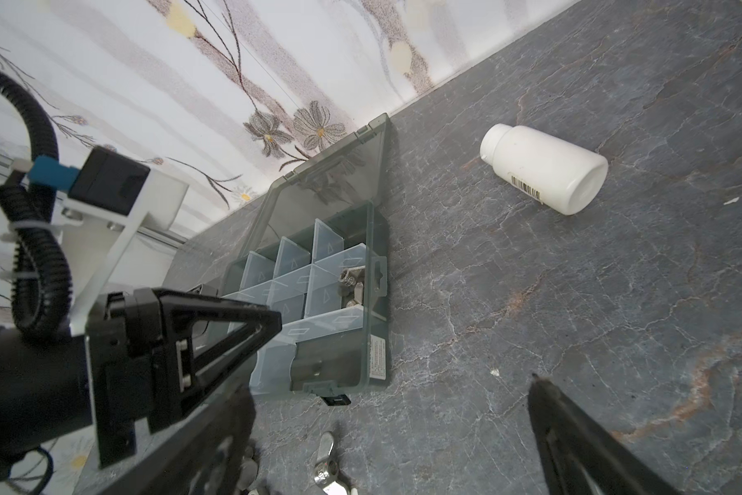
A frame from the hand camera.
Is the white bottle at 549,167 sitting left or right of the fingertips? right
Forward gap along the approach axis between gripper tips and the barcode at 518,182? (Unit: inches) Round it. 7
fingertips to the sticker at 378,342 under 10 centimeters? no
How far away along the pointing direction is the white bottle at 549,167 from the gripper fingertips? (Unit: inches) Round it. 7
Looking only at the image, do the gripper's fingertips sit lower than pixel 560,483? no
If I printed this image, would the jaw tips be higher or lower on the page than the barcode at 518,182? lower
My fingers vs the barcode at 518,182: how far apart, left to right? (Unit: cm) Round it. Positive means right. +12
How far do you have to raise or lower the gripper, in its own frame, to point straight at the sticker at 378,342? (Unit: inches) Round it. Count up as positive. -5
